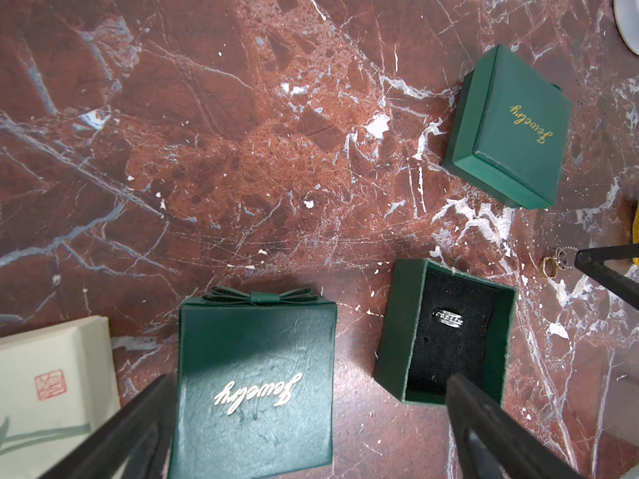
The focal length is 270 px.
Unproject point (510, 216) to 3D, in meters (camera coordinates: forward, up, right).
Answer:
(0.241, 0.019, 0.168)

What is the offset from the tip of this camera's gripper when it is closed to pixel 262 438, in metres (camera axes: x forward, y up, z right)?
(0.043, -0.046, -0.027)

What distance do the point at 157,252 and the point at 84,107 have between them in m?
0.08

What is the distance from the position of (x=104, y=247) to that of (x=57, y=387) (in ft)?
0.21

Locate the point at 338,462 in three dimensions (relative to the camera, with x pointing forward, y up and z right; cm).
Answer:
(17.4, -13.5, 1.2)

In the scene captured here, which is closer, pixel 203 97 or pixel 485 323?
pixel 203 97

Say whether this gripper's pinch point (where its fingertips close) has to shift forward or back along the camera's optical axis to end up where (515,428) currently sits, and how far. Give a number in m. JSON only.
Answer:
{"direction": "back", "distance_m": 0.025}

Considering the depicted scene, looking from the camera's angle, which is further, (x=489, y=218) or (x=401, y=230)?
(x=489, y=218)

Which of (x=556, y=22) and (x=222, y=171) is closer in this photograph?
(x=222, y=171)

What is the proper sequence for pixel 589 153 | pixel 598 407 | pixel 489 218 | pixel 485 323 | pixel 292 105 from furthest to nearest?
1. pixel 589 153
2. pixel 598 407
3. pixel 489 218
4. pixel 485 323
5. pixel 292 105

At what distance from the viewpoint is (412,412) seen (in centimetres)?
19.6

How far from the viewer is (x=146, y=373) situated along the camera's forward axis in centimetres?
14.0

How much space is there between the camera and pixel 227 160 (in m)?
0.16

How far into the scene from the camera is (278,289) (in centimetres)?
16.7

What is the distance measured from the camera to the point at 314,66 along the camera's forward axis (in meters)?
0.18

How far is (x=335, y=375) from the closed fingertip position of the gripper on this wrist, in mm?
89

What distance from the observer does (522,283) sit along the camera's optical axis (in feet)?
0.79

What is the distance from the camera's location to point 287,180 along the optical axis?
0.567ft

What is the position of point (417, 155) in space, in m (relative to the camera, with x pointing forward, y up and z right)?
(0.210, 0.061, 0.075)

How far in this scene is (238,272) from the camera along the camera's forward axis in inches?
6.27

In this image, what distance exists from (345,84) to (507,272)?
0.651 ft

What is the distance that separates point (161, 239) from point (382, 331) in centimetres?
15.2

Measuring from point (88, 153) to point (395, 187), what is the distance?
0.19 metres

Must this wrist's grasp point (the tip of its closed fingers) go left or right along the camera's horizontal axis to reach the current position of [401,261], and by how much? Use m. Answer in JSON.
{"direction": "right", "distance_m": 0.060}

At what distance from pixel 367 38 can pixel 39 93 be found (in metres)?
0.20

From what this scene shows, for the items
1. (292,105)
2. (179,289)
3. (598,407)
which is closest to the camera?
(179,289)

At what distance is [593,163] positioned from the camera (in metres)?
0.29
